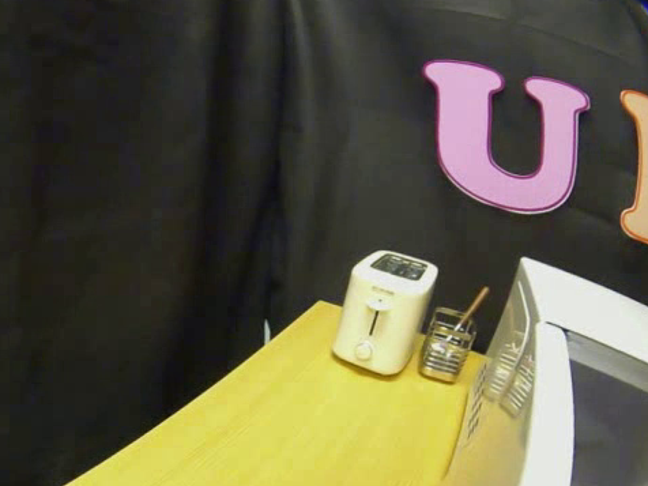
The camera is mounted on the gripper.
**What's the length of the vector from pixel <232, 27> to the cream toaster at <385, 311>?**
Approx. 694 millimeters

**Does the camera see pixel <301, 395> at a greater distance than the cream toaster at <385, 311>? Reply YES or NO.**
NO

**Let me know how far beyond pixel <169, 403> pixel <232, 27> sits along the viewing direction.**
Approx. 133 millimeters

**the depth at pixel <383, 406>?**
Approx. 596 millimeters

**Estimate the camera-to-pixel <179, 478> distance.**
Approx. 365 millimeters

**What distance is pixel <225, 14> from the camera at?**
Approx. 810 millimeters

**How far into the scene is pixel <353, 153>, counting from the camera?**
Approx. 941 millimeters

